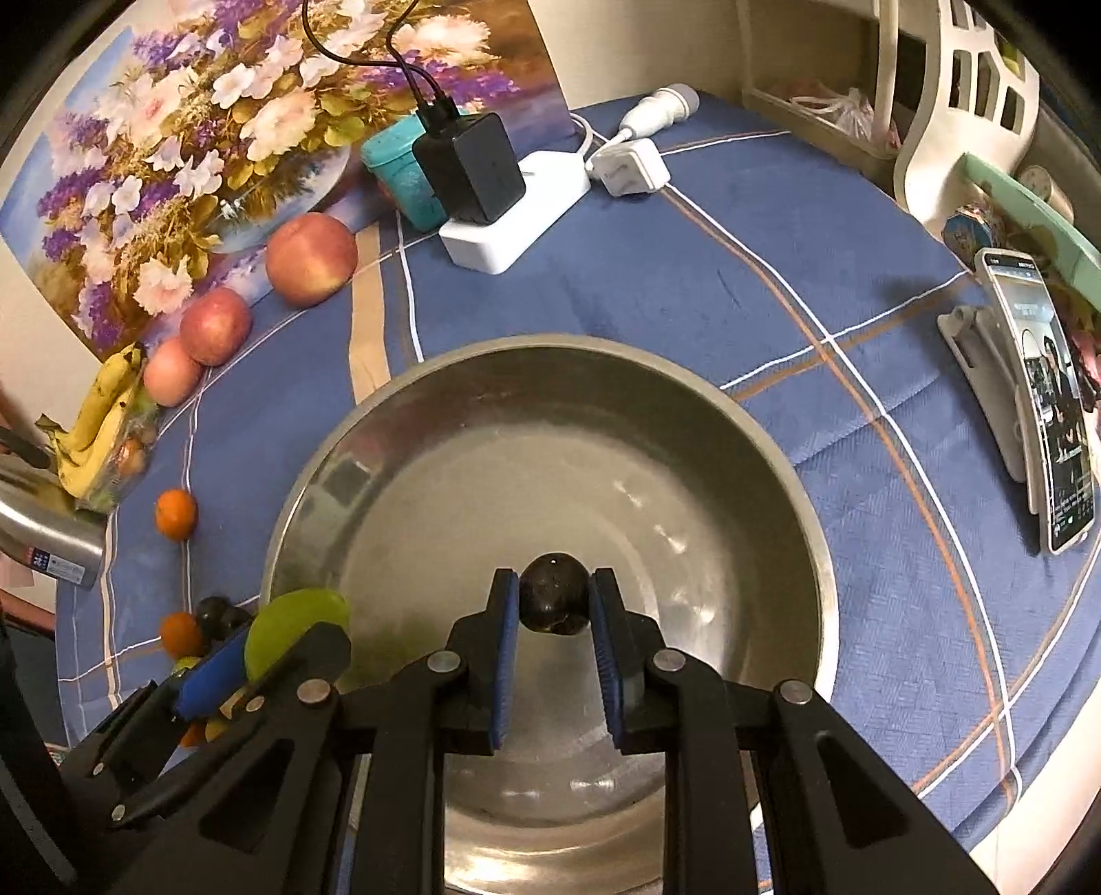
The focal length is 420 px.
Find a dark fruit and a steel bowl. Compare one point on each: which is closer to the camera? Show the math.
Dark fruit: pixel (556, 582), depth ~ 12.1 cm
Steel bowl: pixel (506, 451), depth ~ 18.8 cm
Comparison: 12.1 < 18.8
Answer: dark fruit
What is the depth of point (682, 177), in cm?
24.6
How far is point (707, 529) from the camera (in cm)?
15.3
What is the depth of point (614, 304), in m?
0.208
